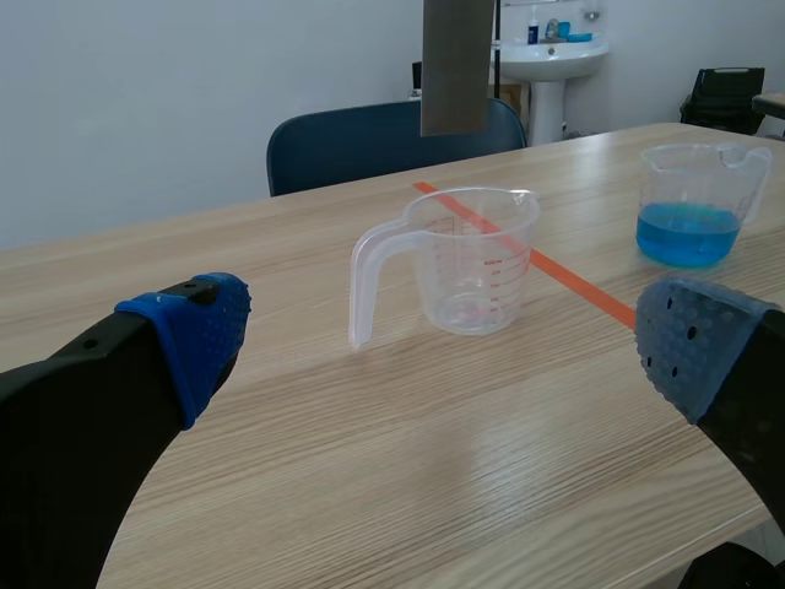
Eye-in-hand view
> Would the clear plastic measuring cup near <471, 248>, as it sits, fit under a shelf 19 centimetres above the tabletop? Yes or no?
Yes
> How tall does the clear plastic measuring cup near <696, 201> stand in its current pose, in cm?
8.3 centimetres
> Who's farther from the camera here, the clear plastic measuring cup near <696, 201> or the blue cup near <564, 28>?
The blue cup
